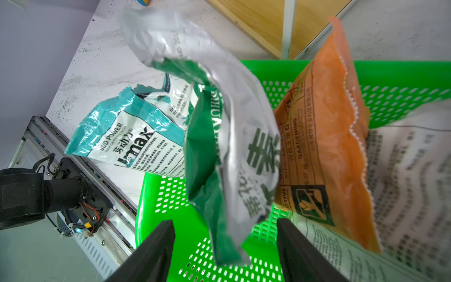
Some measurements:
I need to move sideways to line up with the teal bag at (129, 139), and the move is 9.1 cm left.
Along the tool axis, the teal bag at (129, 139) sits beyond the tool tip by 7.3 cm.
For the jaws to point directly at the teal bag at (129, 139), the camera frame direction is up.
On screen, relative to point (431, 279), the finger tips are higher.
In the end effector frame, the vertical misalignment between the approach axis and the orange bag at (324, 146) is 3.8 cm up.
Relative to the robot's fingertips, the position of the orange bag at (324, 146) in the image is higher.
